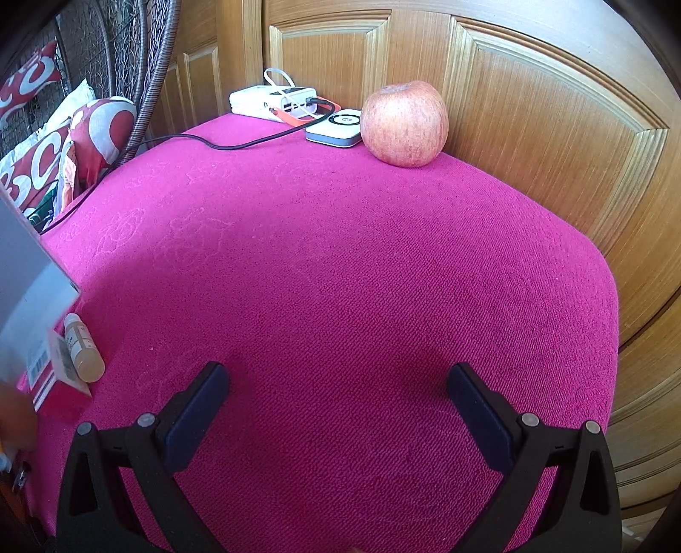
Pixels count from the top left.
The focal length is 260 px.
Find a white power bank and give the pixel.
[272, 99]
So how far is the apple at pixel [404, 123] from the spot at pixel [278, 183]? Round it. Use a full sentence.
Taking depth into account, the apple at pixel [404, 123] and the spot at pixel [278, 183] are 12 cm apart.
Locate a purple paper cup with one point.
I don't see any purple paper cup in this image.
What is the depth value of the spot at pixel [151, 113]? Round it. Use a full sentence.
From the viewpoint of this photo, the spot at pixel [151, 113] is 27 cm away.
